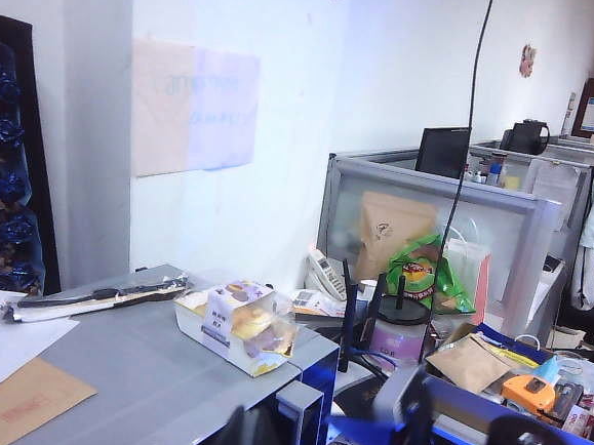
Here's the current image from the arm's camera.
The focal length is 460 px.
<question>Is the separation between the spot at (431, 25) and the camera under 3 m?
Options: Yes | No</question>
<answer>Yes</answer>
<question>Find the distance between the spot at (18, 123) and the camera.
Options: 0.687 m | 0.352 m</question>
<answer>0.687 m</answer>
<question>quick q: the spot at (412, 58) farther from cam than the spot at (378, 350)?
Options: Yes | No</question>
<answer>Yes</answer>
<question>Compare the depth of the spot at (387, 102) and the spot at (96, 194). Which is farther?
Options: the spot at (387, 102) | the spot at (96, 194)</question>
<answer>the spot at (387, 102)</answer>
